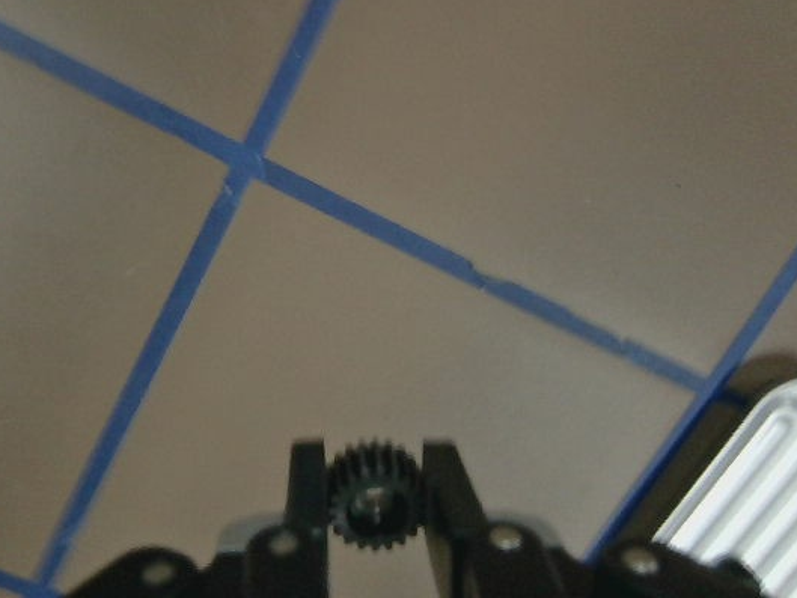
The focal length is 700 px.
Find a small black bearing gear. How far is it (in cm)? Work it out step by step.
Position in the image: (374, 493)
Endpoints: (375, 442), (375, 549)
Span in pixels = 549 − 442 = 107 px
Actual span ≈ 2.0 cm
Distance = focal length × actual span ÷ span in pixels = 700 × 2.0 ÷ 107 = 13.1 cm
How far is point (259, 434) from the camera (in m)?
0.322
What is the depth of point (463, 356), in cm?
31.6
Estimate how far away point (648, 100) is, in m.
0.287
